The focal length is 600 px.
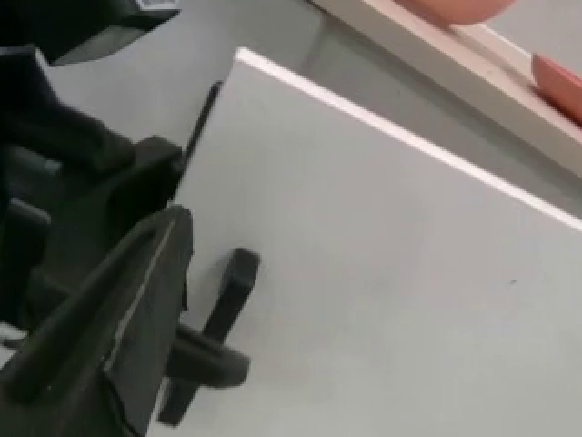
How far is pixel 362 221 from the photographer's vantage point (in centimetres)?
25.7

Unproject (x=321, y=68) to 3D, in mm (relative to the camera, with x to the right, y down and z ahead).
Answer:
(21, -104, 415)

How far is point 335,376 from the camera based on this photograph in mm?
290

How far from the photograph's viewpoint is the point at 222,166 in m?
0.253

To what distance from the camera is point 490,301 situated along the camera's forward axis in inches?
10.53

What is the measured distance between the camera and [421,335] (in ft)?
0.909

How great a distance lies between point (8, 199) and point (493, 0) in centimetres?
39.1

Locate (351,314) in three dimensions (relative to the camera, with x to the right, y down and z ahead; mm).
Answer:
(29, 45, 275)

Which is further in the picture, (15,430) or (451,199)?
(451,199)

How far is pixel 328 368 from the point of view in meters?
0.289

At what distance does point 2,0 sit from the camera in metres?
0.220

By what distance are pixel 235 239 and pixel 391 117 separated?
0.183 m

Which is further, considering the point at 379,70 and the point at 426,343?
the point at 379,70

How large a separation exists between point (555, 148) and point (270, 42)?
20.9 cm

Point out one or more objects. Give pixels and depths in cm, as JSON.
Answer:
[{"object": "white cabinet door", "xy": [408, 281], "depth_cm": 26.7}]

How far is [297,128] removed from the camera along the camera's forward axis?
24.7 cm

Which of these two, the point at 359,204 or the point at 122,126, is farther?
the point at 122,126

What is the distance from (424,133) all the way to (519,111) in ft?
0.213
